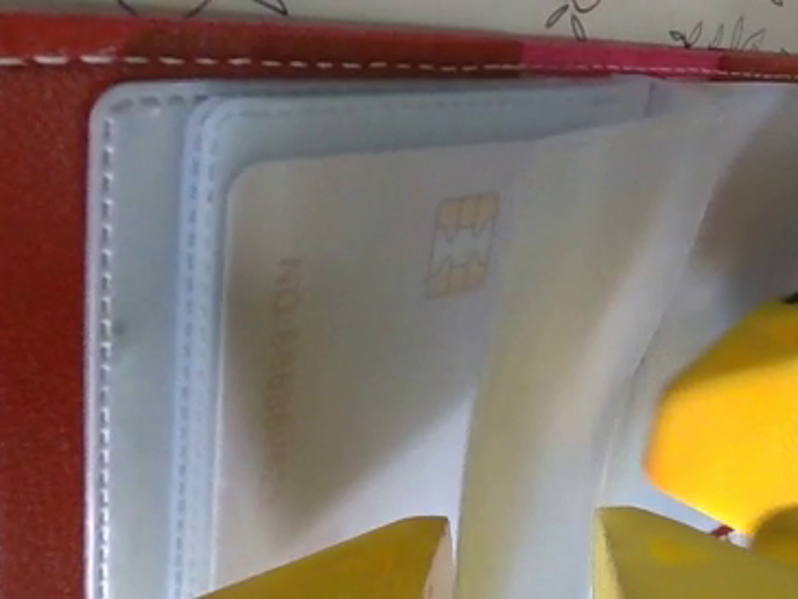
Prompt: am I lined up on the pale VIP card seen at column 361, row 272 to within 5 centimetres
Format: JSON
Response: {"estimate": true}

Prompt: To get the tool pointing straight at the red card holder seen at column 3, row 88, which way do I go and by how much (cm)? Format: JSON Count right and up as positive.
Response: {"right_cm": -3.9, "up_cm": 5.5}

